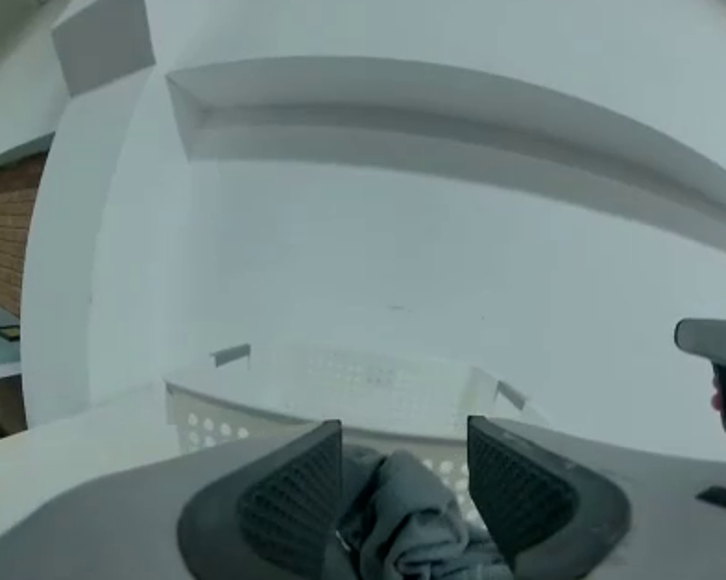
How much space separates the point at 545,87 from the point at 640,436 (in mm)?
866

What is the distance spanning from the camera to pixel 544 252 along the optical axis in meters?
0.525

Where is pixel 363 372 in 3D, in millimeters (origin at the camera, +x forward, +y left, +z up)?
(422, 1, -128)

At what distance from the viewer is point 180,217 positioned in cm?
61.4

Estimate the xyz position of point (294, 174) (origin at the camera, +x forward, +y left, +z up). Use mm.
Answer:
(587, 154, 253)

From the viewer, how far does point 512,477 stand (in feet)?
0.202

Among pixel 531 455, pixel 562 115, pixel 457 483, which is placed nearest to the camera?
pixel 531 455

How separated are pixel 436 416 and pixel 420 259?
30.2 centimetres

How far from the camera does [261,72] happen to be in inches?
18.76

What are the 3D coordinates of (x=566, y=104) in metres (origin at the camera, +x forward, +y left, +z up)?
(0.392, -0.380, 0.365)

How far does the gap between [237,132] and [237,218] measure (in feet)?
0.732

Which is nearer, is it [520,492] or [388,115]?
[520,492]

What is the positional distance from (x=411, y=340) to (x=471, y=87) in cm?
51.5

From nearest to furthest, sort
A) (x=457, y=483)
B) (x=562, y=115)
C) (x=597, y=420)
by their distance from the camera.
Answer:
(x=457, y=483)
(x=562, y=115)
(x=597, y=420)

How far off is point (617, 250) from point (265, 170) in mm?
852

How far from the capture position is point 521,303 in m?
0.527

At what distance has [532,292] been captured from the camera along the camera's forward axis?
52.5cm

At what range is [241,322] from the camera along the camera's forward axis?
59.0 centimetres

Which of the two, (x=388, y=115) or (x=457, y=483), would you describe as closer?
(x=457, y=483)

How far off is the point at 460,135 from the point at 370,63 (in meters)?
0.250

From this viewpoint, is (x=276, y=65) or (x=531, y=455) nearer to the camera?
(x=531, y=455)

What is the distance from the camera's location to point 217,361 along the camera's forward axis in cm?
28.9

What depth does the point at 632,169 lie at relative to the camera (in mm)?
489
